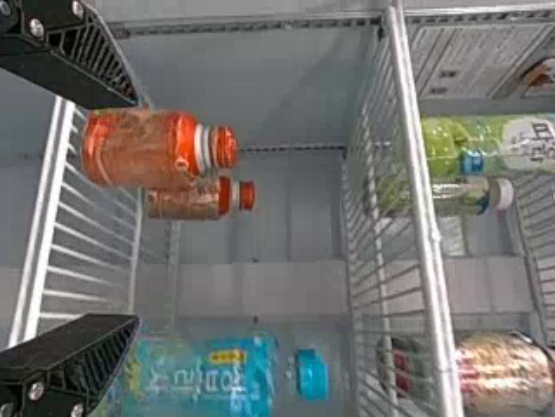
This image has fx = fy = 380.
Operator: Where along the depth axis is pixel (328,291), counting from the camera?
A: 32 centimetres B: 59 centimetres
Robot: B
Operator: Which one is less deep in the scene, pixel (45,120) or pixel (257,75)?
A: pixel (45,120) B: pixel (257,75)
Robot: B
Operator: Which is farther away in this picture, pixel (333,353) or pixel (396,65)?
A: pixel (396,65) B: pixel (333,353)
Robot: B
